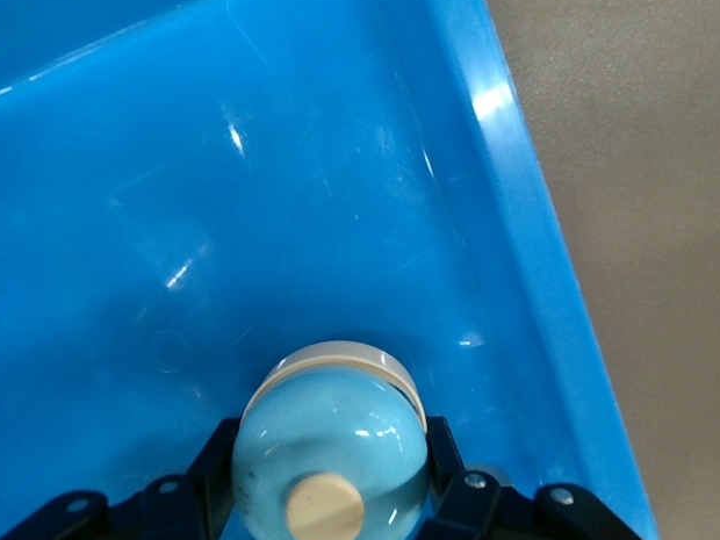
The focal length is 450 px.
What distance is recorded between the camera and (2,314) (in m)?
0.172

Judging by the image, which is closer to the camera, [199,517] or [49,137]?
[199,517]

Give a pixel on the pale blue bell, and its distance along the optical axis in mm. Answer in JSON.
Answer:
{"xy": [330, 445], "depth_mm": 121}

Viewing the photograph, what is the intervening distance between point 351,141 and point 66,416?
0.154 meters

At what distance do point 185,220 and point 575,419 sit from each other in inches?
5.72

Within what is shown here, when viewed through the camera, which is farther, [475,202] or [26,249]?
[26,249]

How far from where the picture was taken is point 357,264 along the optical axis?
0.160 metres

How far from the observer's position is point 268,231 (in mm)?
161

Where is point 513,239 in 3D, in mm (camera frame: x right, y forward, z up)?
(44, 127, 9)

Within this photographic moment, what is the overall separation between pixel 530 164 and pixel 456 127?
24 mm

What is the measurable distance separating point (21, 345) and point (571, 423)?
0.655 feet

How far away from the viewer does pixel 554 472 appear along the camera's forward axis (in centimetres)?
15.3

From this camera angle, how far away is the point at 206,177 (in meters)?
0.160

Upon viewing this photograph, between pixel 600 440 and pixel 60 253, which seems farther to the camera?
pixel 60 253

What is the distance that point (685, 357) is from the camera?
0.523 ft

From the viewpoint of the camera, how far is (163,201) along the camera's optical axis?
0.163 meters

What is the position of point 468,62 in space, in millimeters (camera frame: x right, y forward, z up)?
(30, 123, 57)

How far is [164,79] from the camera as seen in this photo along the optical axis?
15.7 cm
